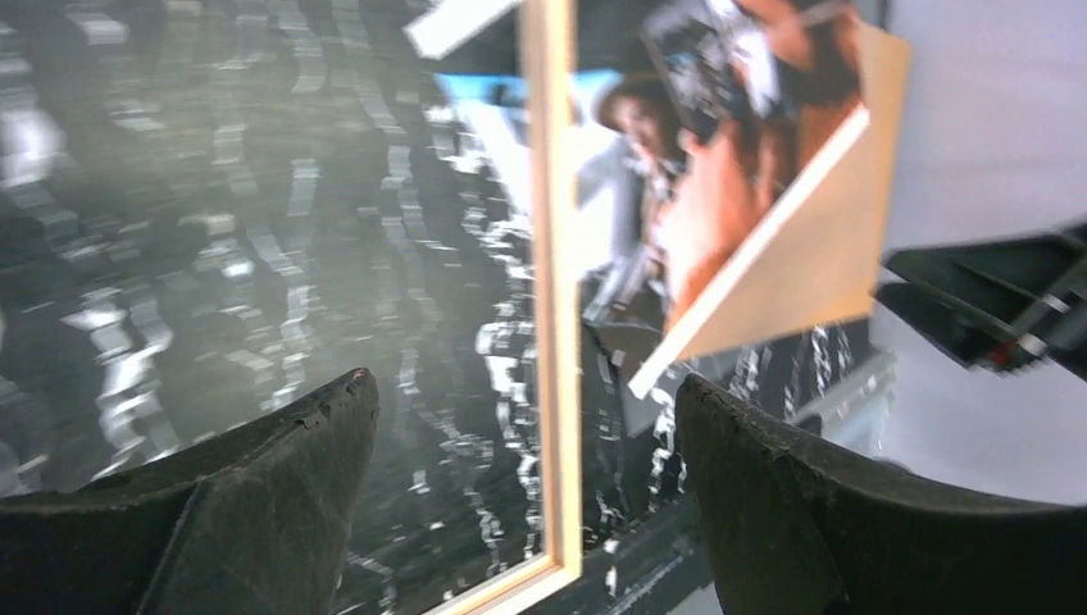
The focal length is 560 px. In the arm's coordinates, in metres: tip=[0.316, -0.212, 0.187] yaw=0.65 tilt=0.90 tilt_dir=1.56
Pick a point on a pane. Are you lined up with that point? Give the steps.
Pane: pixel (273, 240)
Spot straight below the gripper: (323, 291)
Gap right in the image ≈ -0.022 m
Gap up in the image ≈ 0.028 m
Image right, in the arm's axes = (cos(yaw), sin(yaw)) = (cos(0.65), sin(0.65)) = (0.796, 0.605)
Image up, in the arm's axes = (-sin(yaw), cos(yaw)) = (-0.605, 0.796)
Move = gap right × image right + gap up × image up = -0.022 × (0.796, 0.605) + 0.028 × (-0.605, 0.796) = (-0.034, 0.009) m
Target = tip + move = (0.316, -0.212) + (-0.034, 0.009) = (0.282, -0.203) m
Distance to move = √((-0.034)² + 0.009²) = 0.035 m
Lined up (within 0.02 m)? 0.035 ≥ 0.02, so no
